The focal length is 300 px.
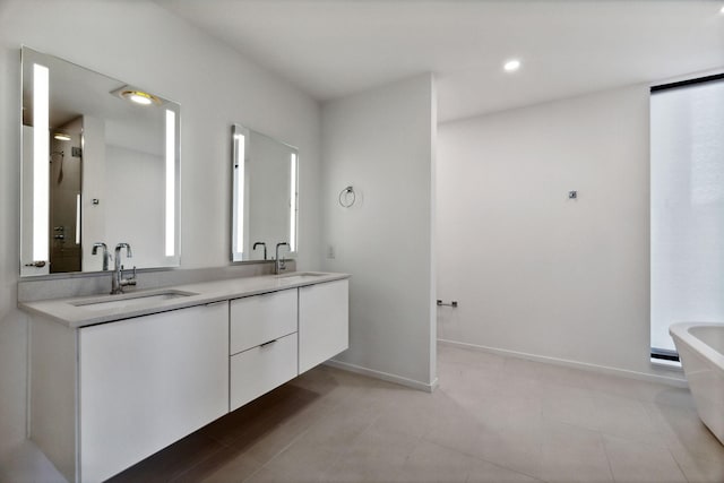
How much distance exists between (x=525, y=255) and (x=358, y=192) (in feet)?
6.06

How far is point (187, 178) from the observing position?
1942 millimetres

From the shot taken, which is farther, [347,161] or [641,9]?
[347,161]

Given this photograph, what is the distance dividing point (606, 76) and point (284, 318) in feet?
10.5

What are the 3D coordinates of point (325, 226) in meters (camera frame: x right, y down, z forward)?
(-0.37, -0.15, 3.06)

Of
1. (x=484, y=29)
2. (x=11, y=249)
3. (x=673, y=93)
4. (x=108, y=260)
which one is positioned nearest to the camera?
(x=11, y=249)

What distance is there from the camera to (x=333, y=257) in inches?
118

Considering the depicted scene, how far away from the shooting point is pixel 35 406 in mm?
1304

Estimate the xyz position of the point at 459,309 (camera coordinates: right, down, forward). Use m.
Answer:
(1.12, 0.77, 3.47)

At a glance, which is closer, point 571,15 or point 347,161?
point 571,15

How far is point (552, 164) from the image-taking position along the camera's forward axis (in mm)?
3000

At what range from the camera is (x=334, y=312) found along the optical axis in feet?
7.84

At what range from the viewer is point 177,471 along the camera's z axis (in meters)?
1.54

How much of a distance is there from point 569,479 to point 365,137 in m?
2.68

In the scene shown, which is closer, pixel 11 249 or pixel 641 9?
pixel 11 249

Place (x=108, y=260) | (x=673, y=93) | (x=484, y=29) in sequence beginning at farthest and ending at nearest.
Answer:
(x=673, y=93)
(x=484, y=29)
(x=108, y=260)

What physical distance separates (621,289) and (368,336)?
2.30 m

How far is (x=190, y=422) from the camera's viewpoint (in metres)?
1.39

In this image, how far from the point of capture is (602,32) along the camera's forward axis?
1.98 metres

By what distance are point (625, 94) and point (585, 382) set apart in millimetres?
2539

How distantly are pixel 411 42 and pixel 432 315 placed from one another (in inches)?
80.2

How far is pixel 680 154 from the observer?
2.54 metres

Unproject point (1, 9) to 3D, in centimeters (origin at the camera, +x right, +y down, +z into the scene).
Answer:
(-152, -98, 128)
